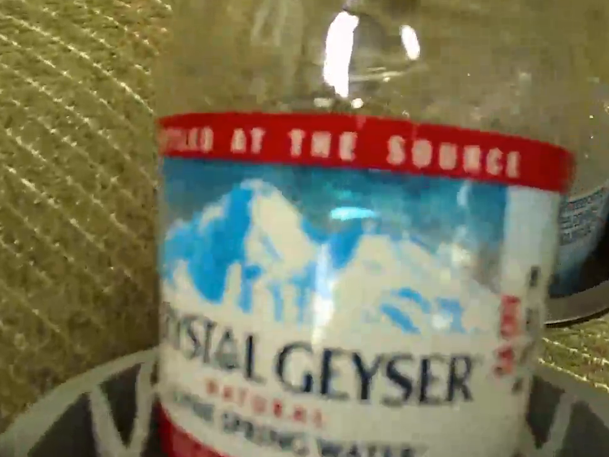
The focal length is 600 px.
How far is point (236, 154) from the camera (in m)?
0.073
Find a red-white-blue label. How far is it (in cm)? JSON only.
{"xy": [355, 268], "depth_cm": 7.0}
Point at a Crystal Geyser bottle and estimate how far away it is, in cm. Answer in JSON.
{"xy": [371, 114], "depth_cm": 7.7}
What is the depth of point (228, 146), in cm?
7.4
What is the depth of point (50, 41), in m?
0.170
